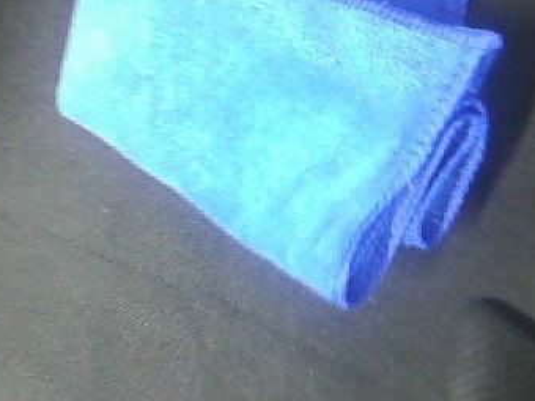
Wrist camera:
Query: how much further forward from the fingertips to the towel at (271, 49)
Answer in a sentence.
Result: Ignoring sideways offset, the towel at (271, 49) is ahead of the fingertips along the tool axis by 18.1 cm.
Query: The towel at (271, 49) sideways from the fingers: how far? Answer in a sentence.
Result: The arm's lateral step to align the jaws with the towel at (271, 49) is 3.7 cm right.
